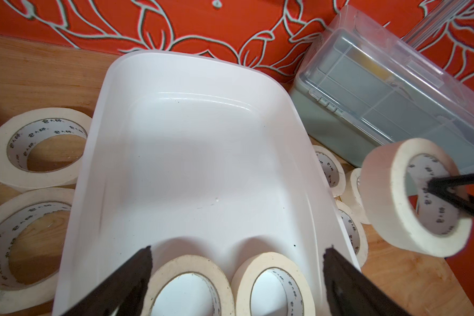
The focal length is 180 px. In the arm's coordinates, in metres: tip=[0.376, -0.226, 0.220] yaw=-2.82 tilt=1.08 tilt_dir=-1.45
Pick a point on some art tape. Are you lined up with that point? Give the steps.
Art tape: pixel (419, 159)
Where the gripper would land if it went straight down: (191, 269)
Offset right in the image ≈ 0.220 m
Offset up in the image ≈ 0.095 m
Image right, in the arm's axes = (cos(yaw), sin(yaw)) = (cos(-2.82), sin(-2.82)) = (-0.949, -0.316)
Image up, in the arm's axes = (-sin(yaw), cos(yaw)) = (0.316, -0.949)
Move = offset right · image right + offset up · image up = 0.220 · (-0.949, -0.316) + 0.095 · (0.316, -0.949) = (-0.179, -0.160) m
Goal = tip + move = (0.376, -0.226) + (-0.179, -0.160) = (0.197, -0.386) m
Distance to move = √((-0.179)² + (-0.160)²) = 0.240 m
Lined up (within 0.02 m)? 0.240 ≥ 0.02, so no
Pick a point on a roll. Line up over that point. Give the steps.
Roll: pixel (41, 123)
Where the gripper would land if it went straight down: (191, 269)
Offset right in the image ≈ -0.227 m
Offset up in the image ≈ 0.162 m
Image right, in the arm's axes = (cos(yaw), sin(yaw)) = (cos(-2.82), sin(-2.82)) = (-0.949, -0.316)
Image up, in the arm's axes = (-sin(yaw), cos(yaw)) = (0.316, -0.949)
Move = offset right · image right + offset up · image up = -0.227 · (-0.949, -0.316) + 0.162 · (0.316, -0.949) = (0.267, -0.082) m
Goal = tip + move = (0.376, -0.226) + (0.267, -0.082) = (0.643, -0.308) m
Distance to move = √(0.267² + (-0.082)²) = 0.279 m
Lined up before the move (within 0.02 m)? 0.279 ≥ 0.02, so no
